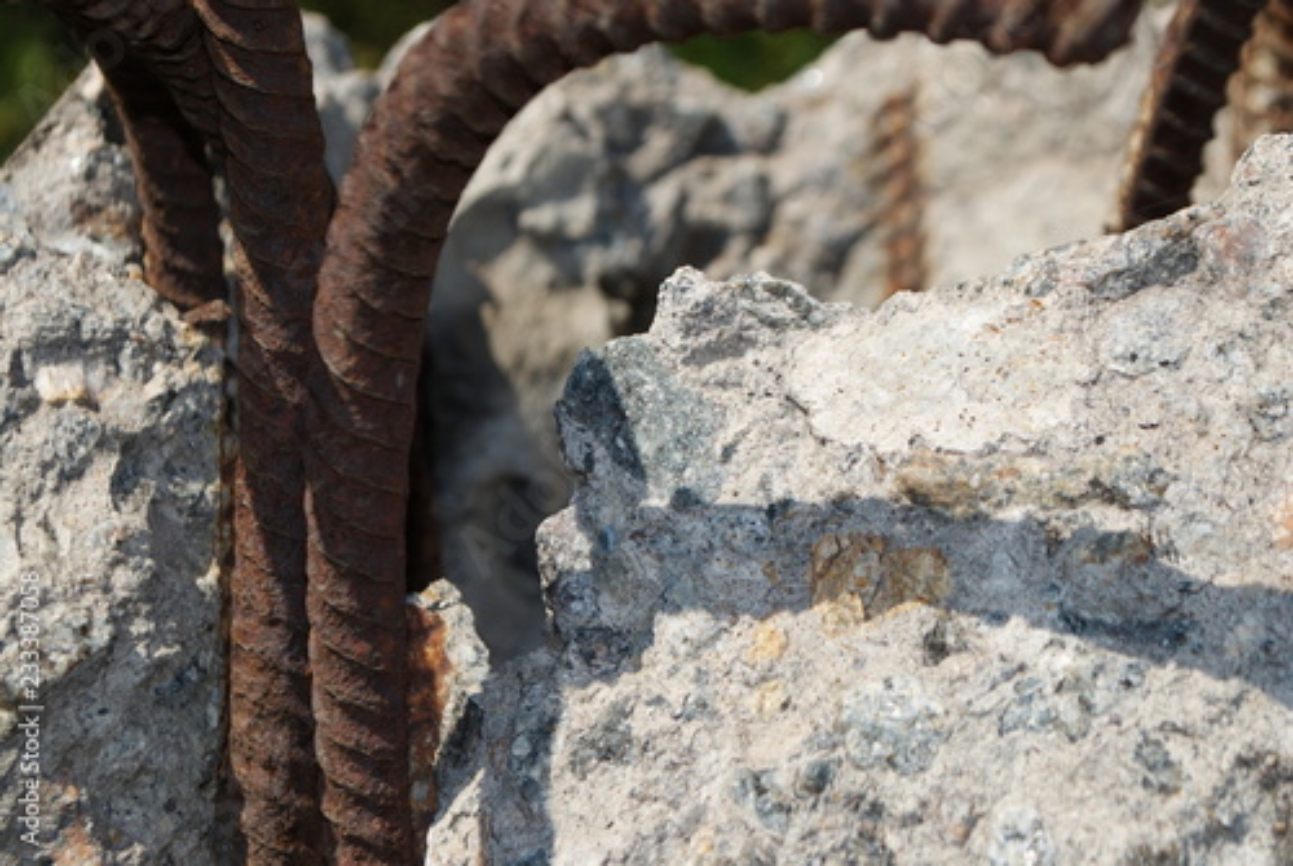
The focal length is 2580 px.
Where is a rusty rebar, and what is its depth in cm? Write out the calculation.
Location: (901, 192)
Opposite edges: (896, 94), (906, 290)
Apparent span = √((906 - 896)² + (290 - 94)²) = 196 px
Actual span ≈ 7.0 cm
Distance = focal length × actual span / apparent span = 2580 × 7.0 / 196 = 92.1 cm
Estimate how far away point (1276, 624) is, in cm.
57.6
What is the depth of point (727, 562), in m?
0.61
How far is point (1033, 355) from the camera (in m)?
0.61
